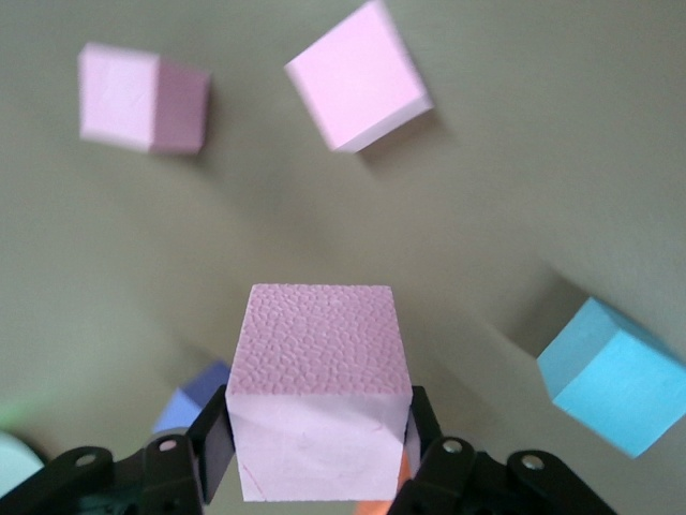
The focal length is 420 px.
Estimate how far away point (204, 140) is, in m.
0.342
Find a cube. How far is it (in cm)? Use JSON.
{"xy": [191, 397], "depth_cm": 34.1}
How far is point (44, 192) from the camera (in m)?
0.401
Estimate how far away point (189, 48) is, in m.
0.328
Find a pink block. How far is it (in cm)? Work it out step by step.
Location: (319, 388)
Opposite edges: (226, 392), (411, 392)
Size in pixels = 411 − 226 = 185 px
Actual size ≈ 6.0 cm
Distance from the camera = focal length × actual size ÷ size in pixels = 420 × 6.0 ÷ 185 = 13.6 cm
